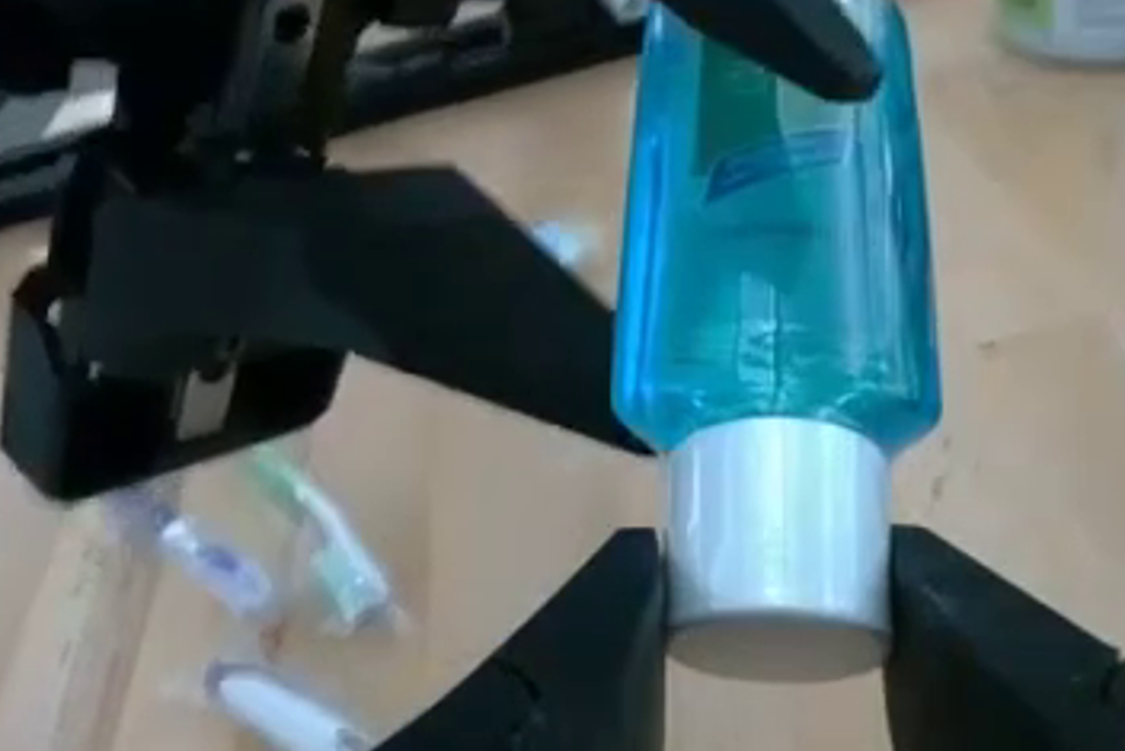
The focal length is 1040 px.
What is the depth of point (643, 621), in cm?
8.2
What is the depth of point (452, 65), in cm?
56.9
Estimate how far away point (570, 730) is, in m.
0.064
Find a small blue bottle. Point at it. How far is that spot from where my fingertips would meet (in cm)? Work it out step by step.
Where the fingertips would meet: at (765, 566), depth ≈ 10.9 cm
Small blue bottle: at (778, 327), depth ≈ 10.4 cm
Forward = object depth − fingertip depth = 10.4 − 10.9 = -0.5 cm
Right of the fingertips ≈ 0.1 cm
Down from the fingertips ≈ -2.5 cm
Distance = √(forward² + right² + down²) = √((-0.5)² + 0.1² + (-2.5)²) = 2.6 cm
